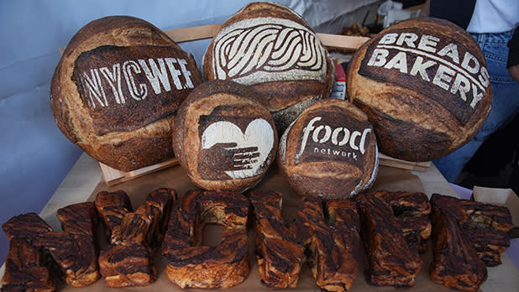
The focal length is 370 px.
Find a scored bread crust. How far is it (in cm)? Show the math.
Pixel: (77, 110)
Opposite edges: (104, 18), (119, 169)
Span in pixels = √((119 − 104)² + (169 − 18)²) = 152 px
Actual span ≈ 30.0 cm
Depth = focal length × actual span ÷ span in pixels = 370 × 30.0 ÷ 152 = 73.0 cm
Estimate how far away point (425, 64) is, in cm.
72.0
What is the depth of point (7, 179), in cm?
85.7
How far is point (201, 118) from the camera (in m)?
0.672
